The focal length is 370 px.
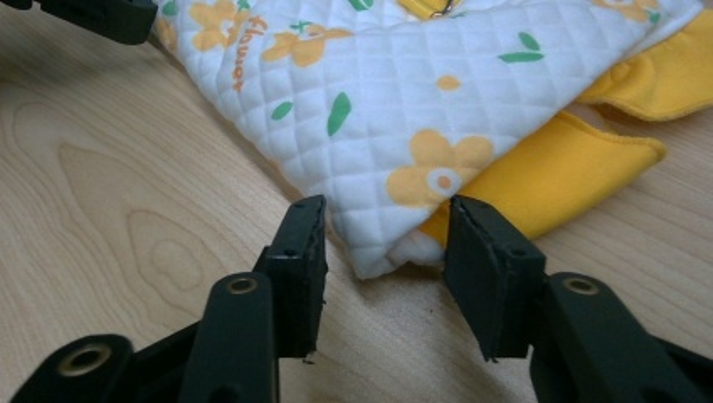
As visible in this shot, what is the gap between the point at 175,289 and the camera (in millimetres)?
120

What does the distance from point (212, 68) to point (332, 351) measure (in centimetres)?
11.3

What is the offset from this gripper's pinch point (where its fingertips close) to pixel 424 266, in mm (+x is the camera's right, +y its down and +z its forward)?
(13, 14, 5)

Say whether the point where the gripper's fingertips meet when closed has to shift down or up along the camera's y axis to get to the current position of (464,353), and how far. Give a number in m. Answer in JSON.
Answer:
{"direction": "down", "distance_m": 0.037}

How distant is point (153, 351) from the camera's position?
0.061 metres

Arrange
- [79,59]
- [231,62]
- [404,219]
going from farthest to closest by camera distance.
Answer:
[79,59]
[231,62]
[404,219]

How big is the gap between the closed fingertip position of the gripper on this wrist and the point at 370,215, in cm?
0.9

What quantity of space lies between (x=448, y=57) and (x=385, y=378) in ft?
0.324

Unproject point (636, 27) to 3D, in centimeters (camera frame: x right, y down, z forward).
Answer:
(9.4, -5.8, 12.1)

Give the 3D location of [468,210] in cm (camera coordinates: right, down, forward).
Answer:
(2.6, 0.2, 8.4)

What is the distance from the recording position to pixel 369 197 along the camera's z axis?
10.6 cm

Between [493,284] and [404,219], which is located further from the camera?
[404,219]

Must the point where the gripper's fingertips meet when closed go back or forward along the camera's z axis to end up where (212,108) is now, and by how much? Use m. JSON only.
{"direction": "forward", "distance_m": 0.050}

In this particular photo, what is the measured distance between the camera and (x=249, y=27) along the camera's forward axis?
0.135m

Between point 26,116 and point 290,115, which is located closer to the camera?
point 290,115

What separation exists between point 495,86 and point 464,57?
0.014 metres

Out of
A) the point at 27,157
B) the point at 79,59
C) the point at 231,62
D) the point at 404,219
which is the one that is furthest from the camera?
the point at 79,59

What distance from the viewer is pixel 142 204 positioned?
0.139 metres

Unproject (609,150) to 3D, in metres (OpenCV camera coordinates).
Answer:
(0.080, -0.016, 0.115)

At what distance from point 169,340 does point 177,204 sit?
0.085 meters

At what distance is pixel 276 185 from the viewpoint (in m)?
0.138

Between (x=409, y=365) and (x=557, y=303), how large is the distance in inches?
2.14

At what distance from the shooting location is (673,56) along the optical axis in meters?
0.136

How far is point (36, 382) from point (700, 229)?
0.549 feet

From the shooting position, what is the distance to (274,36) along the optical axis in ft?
0.427

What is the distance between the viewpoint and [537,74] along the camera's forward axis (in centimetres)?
11.3

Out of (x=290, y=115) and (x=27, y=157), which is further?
(x=27, y=157)
